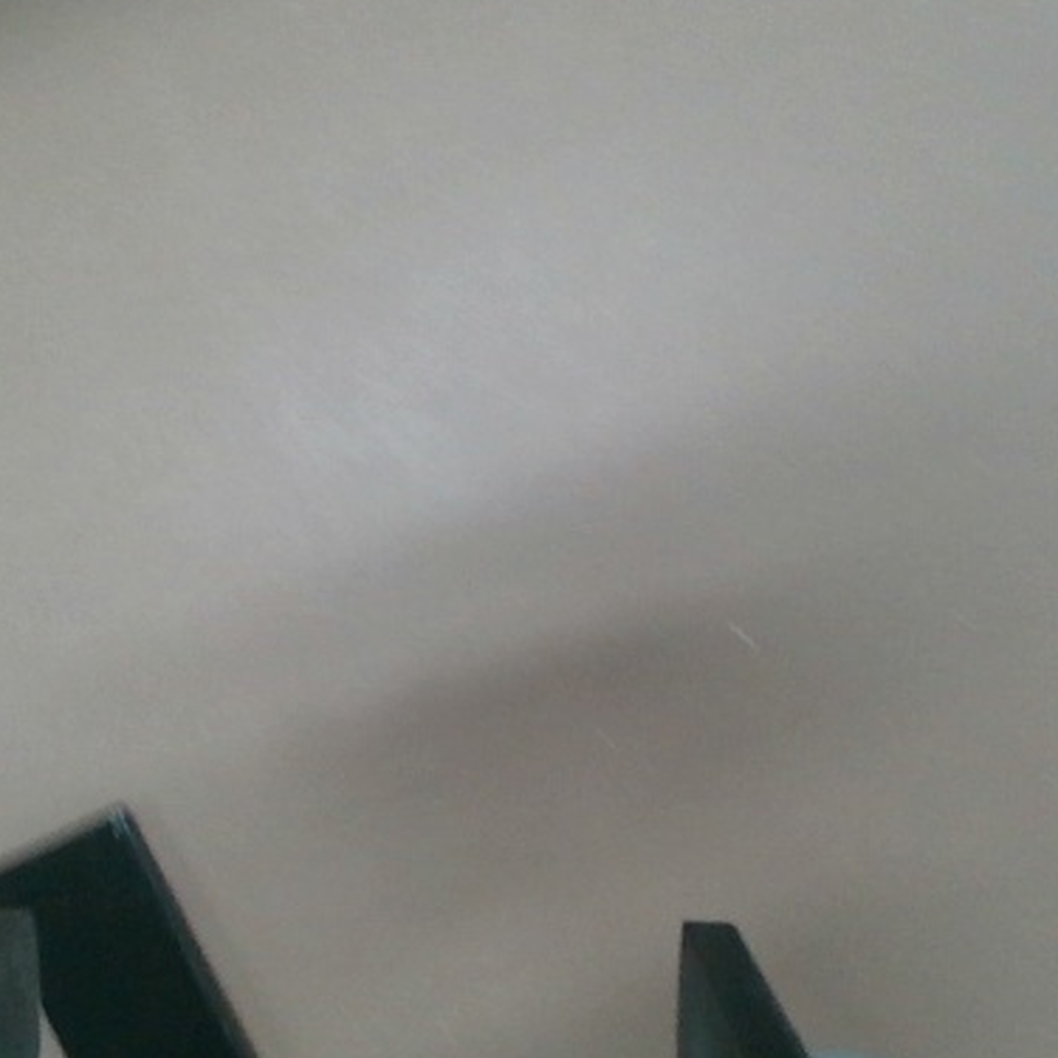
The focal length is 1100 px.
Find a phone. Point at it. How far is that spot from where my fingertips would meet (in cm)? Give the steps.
Where the fingertips would meet: at (369, 946), depth ≈ 16.4 cm
Phone: at (131, 997), depth ≈ 46.8 cm
Forward = object depth - fingertip depth = 46.8 - 16.4 = 30.4 cm
Right of the fingertips ≈ -12.3 cm
Down from the fingertips ≈ 13.3 cm
Straight-line distance = √(forward² + right² + down²) = √(30.4² + (-12.3)² + 13.3²) = 35.4 cm
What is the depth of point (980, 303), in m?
0.43
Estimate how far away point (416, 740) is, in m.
0.46
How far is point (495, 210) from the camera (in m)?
0.44
